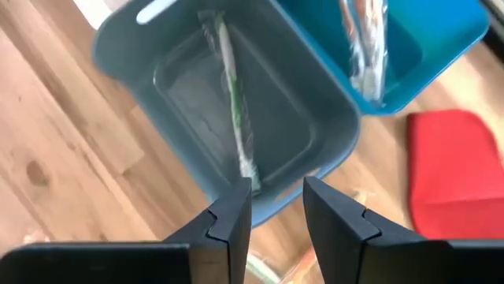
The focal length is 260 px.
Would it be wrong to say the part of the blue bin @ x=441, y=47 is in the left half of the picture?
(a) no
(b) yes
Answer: b
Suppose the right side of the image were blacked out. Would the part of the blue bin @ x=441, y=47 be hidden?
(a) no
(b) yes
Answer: b
